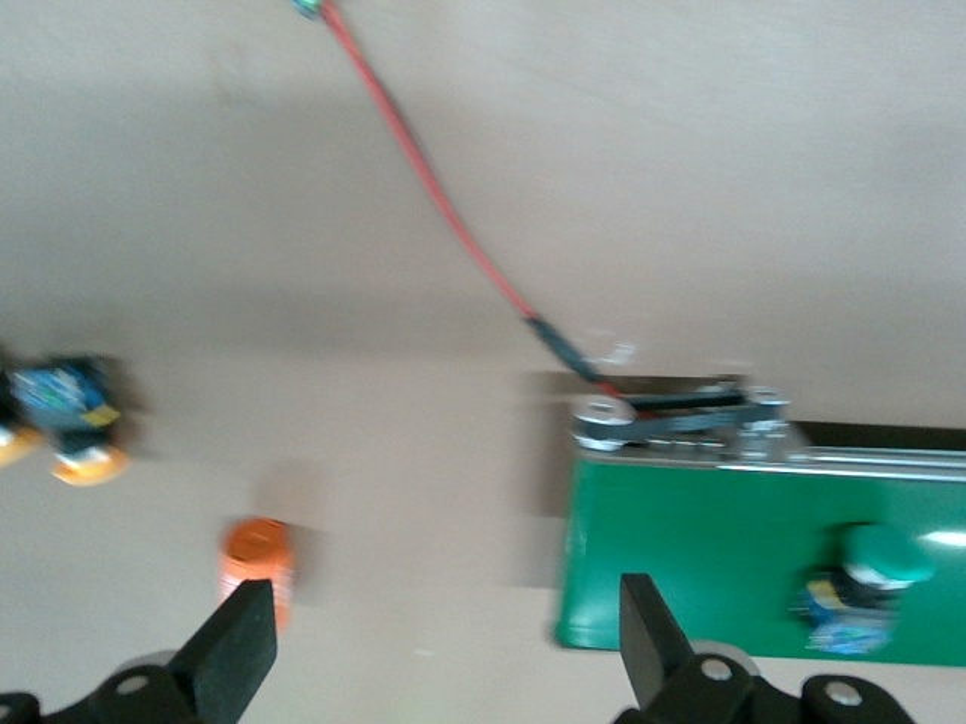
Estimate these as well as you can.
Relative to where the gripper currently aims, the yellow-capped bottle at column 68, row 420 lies 25.0cm to the left and 1.3cm up.
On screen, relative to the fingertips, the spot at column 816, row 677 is lower.
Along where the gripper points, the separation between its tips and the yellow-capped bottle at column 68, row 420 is 19.7cm.
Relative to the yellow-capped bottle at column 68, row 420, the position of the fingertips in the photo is lower.
